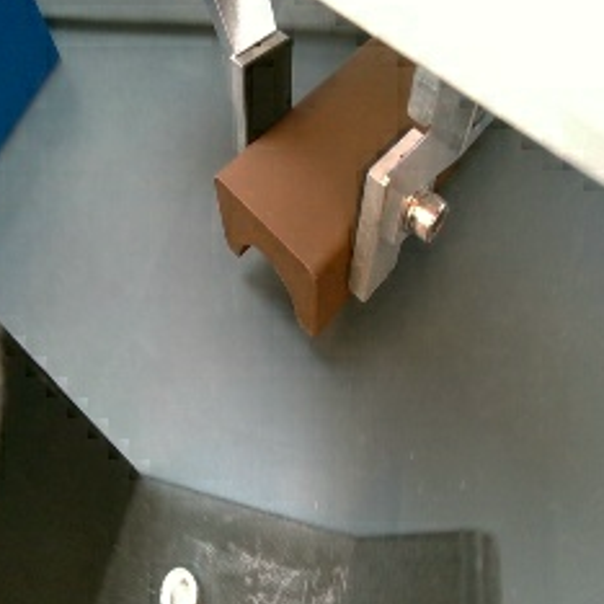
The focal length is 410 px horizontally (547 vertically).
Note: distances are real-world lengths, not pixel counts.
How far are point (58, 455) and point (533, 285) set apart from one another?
0.17m

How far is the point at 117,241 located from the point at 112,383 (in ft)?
0.19

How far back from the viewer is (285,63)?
14.7 cm

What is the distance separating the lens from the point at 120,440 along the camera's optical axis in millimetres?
144

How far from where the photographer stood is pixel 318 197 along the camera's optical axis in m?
0.14

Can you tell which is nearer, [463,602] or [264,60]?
[463,602]

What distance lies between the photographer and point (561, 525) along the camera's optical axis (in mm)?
122

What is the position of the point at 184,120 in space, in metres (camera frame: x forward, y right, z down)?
(0.224, -0.066, -0.077)

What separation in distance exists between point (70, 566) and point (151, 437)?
4.5cm

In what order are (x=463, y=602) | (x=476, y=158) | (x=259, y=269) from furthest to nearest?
1. (x=476, y=158)
2. (x=259, y=269)
3. (x=463, y=602)

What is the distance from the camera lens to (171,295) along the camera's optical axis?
17.0 centimetres

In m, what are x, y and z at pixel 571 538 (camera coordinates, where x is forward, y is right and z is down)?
(0.121, 0.079, 0.052)

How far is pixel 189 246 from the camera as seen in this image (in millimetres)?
182

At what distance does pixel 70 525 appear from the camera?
0.10 meters

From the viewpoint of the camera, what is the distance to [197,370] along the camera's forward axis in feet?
0.50

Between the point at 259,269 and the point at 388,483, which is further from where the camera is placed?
the point at 259,269

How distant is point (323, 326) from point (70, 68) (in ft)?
0.76

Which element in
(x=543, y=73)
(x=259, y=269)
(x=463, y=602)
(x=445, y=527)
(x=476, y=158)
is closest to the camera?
(x=543, y=73)

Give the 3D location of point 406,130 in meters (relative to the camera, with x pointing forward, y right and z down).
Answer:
(0.151, 0.039, -0.048)

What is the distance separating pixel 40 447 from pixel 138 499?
0.150 ft

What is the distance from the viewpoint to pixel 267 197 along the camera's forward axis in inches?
5.40

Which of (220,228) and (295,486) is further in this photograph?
(220,228)
